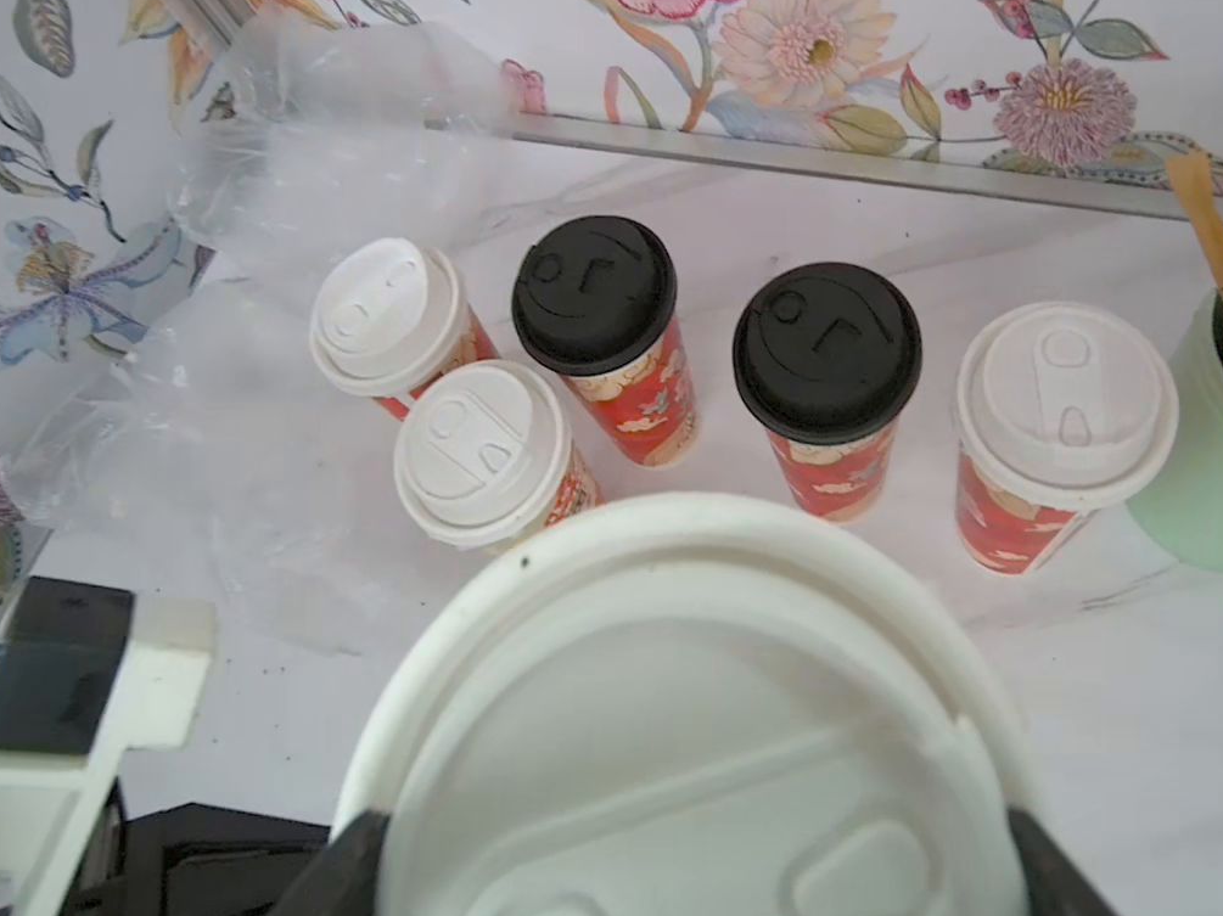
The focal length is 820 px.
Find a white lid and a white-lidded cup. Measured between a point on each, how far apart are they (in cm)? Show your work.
White lid: at (1065, 383), depth ≈ 34.2 cm
White-lidded cup: at (391, 327), depth ≈ 43.0 cm
Offset in the image plane ≈ 31.6 cm
Depth offset = 43.0 - 34.2 = 8.8 cm
Straight-line distance = √(offset in the image plane² + depth offset²) = √(31.6² + 8.8²) = 32.8 cm
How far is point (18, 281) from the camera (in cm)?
66.0
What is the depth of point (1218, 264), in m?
0.35
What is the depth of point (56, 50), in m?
0.65
